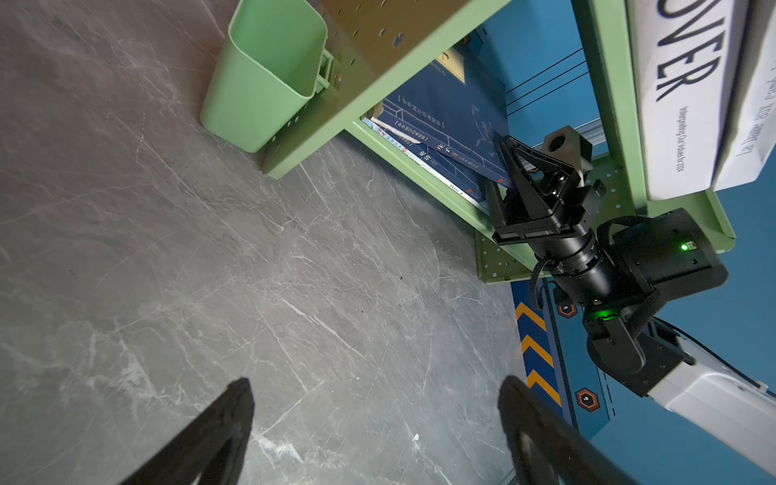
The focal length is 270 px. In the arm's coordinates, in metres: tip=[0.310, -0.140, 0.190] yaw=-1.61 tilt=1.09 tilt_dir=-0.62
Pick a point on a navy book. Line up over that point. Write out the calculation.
Navy book: at (445, 110)
Where the gripper would land: (206, 373)
Gap right in the picture: about 0.116 m
Gap up in the picture: about 0.215 m
Picture right, in the arm's axes = (cos(yaw), sin(yaw)) = (cos(-1.61), sin(-1.61)) = (-0.039, -0.999)
Picture up, in the arm's axes = (-sin(yaw), cos(yaw)) = (0.999, -0.039)
Move = gap right * picture right + gap up * picture up = 0.116 * (-0.039, -0.999) + 0.215 * (0.999, -0.039) = (0.210, -0.124) m
New position = tip + move = (0.310, -0.140) + (0.210, -0.124) = (0.520, -0.264) m
Length of the move = sqrt(0.210^2 + (-0.124)^2) = 0.244 m
Lined up to begin with (within 0.02 m)? 0.244 >= 0.02, so no
